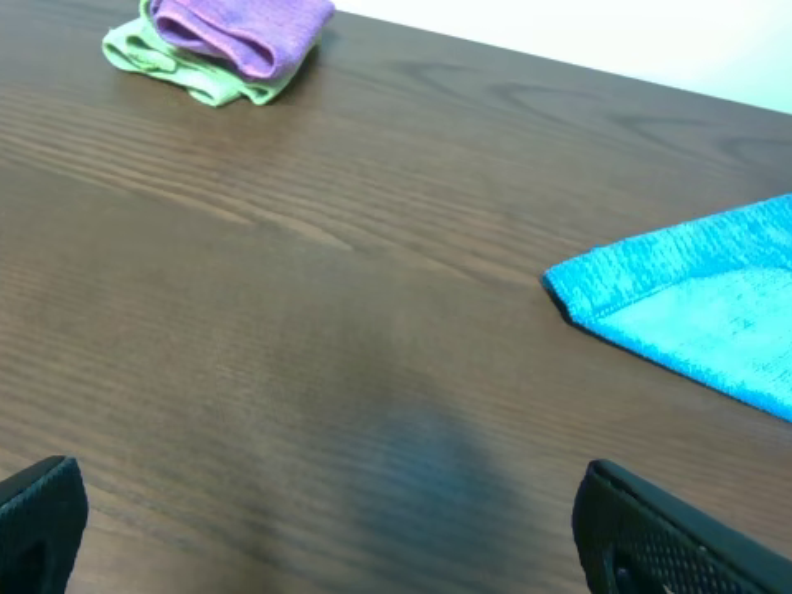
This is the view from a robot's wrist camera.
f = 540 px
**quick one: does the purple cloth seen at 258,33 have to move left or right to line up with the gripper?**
Right.

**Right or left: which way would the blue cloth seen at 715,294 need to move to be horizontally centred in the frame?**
Left.

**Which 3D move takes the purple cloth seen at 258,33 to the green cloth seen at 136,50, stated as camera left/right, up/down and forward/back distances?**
Left: 9.4 cm; down: 0.0 cm; forward: 2.3 cm.

